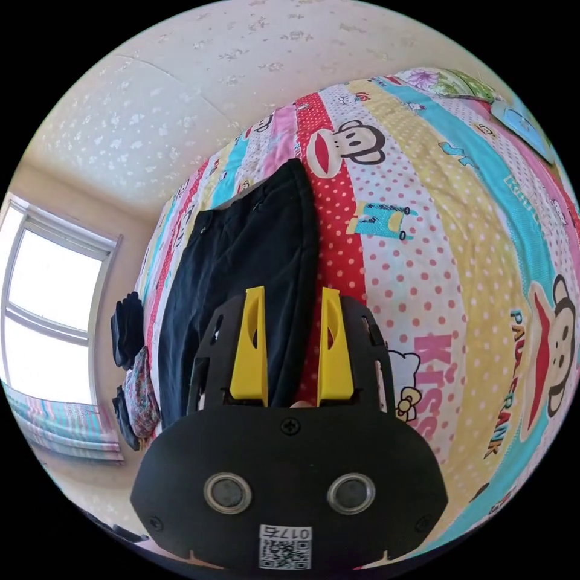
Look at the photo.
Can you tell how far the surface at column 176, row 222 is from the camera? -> Approx. 0.576 metres.
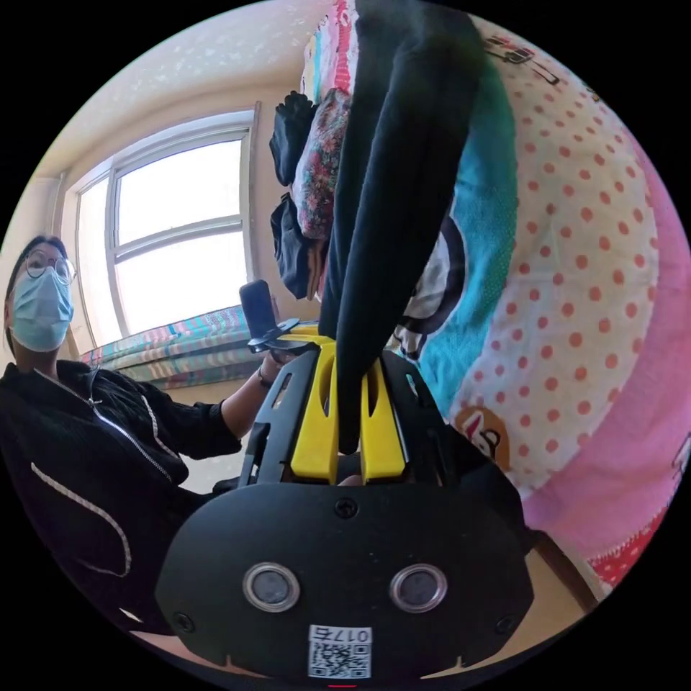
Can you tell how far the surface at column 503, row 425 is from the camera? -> Approx. 0.097 metres.
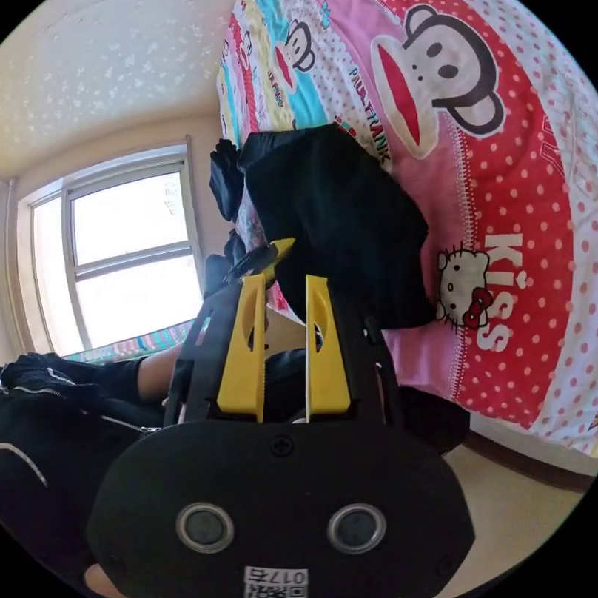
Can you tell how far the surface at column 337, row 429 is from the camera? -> Approx. 0.051 metres.
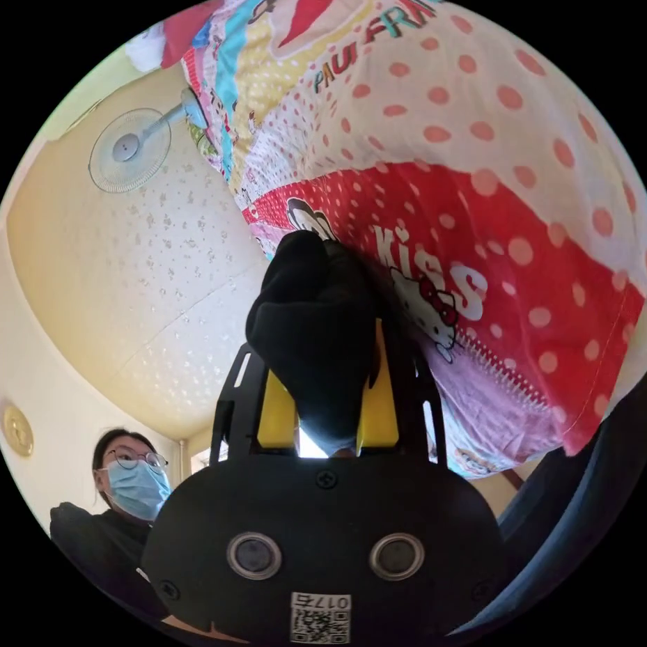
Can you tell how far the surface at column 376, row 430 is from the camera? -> Approx. 0.061 metres.
